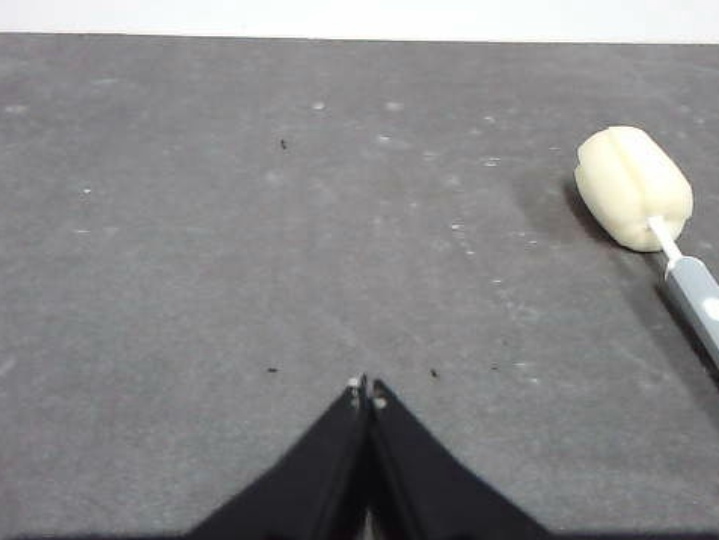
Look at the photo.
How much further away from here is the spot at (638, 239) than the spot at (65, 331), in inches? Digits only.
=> 2.7
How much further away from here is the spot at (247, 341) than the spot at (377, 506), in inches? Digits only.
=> 8.4
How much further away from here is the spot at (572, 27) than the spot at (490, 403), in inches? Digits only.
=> 17.3
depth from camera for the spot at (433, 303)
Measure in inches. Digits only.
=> 13.9
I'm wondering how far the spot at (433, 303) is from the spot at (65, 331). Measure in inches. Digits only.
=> 7.0
